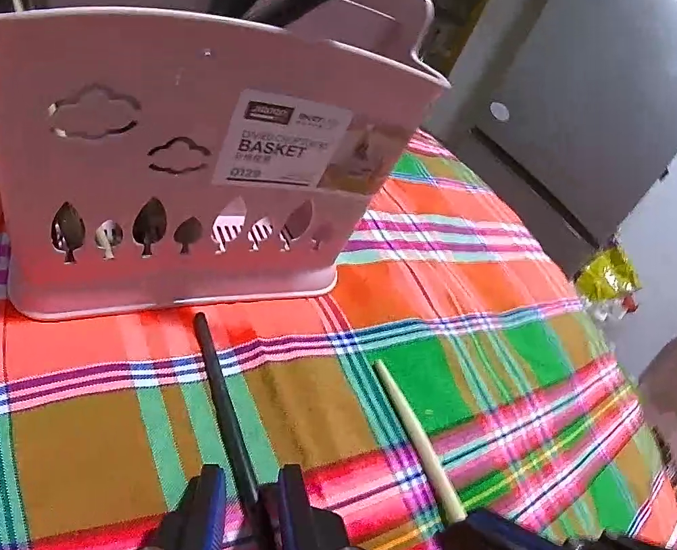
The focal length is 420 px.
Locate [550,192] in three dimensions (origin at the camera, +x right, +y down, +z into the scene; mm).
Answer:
(586, -253, 1025)

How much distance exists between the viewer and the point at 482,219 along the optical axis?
334 mm

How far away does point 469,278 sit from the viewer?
0.850 ft

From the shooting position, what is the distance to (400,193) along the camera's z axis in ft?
0.979

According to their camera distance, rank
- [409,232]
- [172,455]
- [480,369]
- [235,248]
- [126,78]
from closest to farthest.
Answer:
[126,78] < [172,455] < [235,248] < [480,369] < [409,232]

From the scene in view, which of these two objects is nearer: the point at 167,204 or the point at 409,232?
the point at 167,204

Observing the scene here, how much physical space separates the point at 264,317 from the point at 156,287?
0.045 metres

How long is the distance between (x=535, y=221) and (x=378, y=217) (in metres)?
0.976

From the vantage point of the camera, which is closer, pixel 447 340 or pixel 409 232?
pixel 447 340

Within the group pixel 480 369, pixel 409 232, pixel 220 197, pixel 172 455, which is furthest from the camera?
pixel 409 232

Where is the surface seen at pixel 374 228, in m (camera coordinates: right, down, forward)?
(0.022, -0.028, 0.250)

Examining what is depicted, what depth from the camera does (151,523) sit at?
0.306 feet

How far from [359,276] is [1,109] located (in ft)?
0.566

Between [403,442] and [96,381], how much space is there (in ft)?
0.380

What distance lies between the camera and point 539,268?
1.054ft

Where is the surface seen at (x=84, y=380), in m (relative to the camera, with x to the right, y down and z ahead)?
(-0.082, 0.032, 0.114)

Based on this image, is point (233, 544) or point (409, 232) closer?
point (233, 544)

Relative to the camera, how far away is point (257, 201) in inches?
5.55

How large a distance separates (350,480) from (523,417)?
11.6 cm

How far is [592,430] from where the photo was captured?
224 mm

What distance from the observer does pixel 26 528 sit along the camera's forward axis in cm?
7.4

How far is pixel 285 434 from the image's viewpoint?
0.133m

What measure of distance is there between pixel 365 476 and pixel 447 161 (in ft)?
1.111
